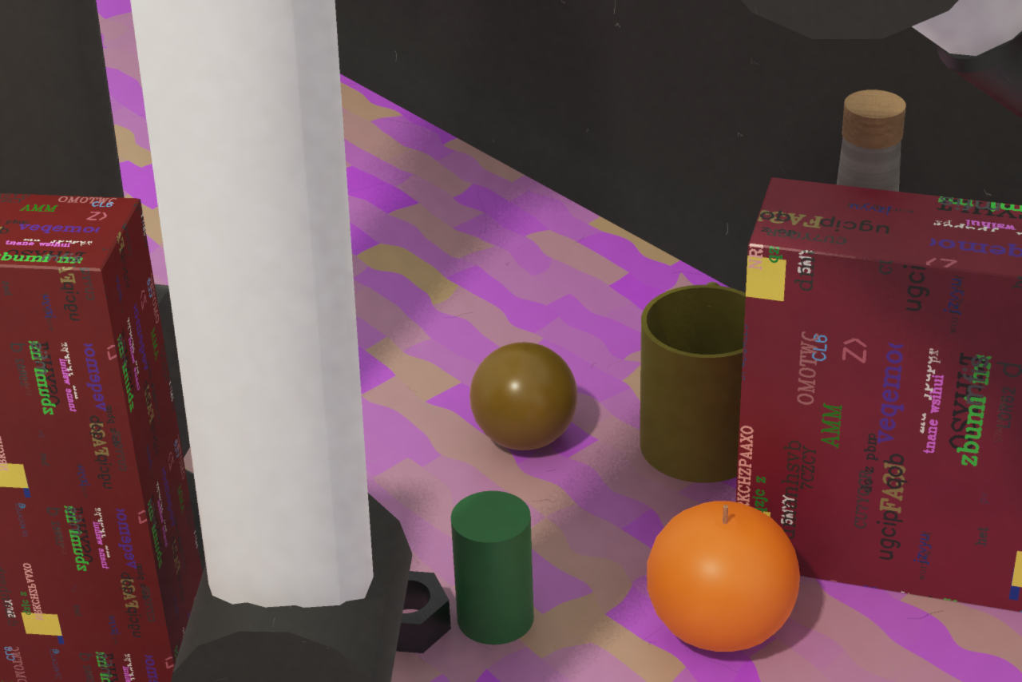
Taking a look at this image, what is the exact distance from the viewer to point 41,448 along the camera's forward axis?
30.52 inches

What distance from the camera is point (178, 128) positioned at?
2.043 feet

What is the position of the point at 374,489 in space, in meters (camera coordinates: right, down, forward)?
(-0.077, 0.083, 1.065)

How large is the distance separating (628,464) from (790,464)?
0.143 m

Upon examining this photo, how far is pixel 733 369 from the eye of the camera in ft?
3.340

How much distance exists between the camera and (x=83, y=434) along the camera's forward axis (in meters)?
0.768

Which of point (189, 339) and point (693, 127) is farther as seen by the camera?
point (693, 127)

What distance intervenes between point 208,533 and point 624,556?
1.088 ft

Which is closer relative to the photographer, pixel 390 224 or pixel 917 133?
pixel 917 133

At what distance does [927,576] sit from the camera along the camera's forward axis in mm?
970

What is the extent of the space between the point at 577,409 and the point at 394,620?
358 mm

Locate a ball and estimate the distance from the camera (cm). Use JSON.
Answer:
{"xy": [523, 396], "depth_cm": 105.0}

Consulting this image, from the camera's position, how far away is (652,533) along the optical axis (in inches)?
40.43

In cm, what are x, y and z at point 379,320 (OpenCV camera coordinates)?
(-8.4, -1.3, 120.3)

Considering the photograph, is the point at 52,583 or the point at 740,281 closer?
the point at 52,583

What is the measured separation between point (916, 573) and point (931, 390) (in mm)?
117

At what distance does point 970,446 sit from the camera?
3.010 feet

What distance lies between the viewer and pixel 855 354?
0.906 m
